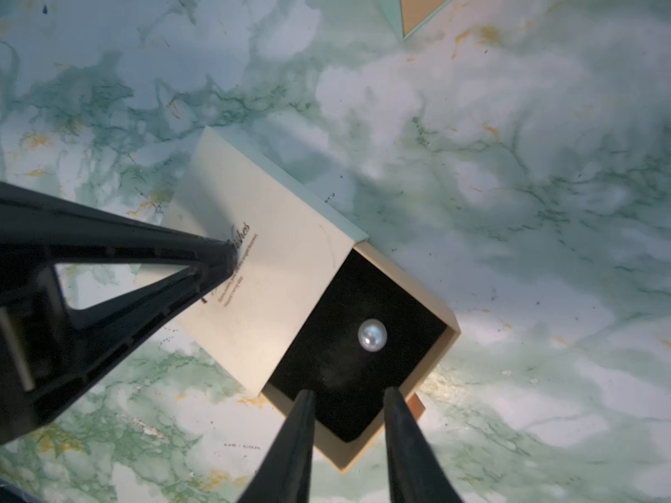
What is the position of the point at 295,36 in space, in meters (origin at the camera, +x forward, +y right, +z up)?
(0.160, -0.023, 0.116)

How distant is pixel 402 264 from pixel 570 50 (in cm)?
12.2

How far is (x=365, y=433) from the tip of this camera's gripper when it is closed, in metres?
0.057

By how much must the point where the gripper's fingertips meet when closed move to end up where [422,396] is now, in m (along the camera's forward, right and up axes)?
(0.062, 0.046, -0.027)

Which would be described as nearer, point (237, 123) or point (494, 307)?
point (494, 307)

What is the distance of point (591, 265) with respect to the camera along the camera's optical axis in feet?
0.432

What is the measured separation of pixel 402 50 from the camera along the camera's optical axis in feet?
0.478

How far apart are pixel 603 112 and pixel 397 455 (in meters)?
0.162

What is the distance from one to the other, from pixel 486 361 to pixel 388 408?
0.294 feet

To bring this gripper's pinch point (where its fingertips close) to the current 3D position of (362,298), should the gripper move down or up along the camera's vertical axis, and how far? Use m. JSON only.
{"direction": "up", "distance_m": 0.028}

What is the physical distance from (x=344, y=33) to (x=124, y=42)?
15.5 cm

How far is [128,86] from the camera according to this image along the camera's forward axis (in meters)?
0.193

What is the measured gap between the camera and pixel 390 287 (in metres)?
0.132

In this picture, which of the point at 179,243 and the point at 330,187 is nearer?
the point at 179,243

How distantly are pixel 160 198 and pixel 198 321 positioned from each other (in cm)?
9.4

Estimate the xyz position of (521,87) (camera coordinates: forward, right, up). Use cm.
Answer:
(13.3, 9.0, 7.4)

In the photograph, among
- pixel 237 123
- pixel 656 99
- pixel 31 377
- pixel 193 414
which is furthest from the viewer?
pixel 193 414

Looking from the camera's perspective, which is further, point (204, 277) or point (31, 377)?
point (204, 277)

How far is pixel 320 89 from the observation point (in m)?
0.159

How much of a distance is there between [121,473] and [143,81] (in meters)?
0.277

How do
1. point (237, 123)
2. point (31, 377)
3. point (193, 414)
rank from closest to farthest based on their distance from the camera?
point (31, 377) → point (237, 123) → point (193, 414)

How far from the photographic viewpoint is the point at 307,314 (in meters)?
0.134

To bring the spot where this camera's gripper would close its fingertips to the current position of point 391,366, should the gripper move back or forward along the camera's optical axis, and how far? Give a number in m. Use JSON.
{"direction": "forward", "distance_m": 0.037}

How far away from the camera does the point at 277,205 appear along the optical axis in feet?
0.438

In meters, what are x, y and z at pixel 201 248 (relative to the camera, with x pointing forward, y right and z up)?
(0.124, -0.058, 0.001)

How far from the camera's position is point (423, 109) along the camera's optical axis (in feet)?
0.477

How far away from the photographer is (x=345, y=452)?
0.142 metres
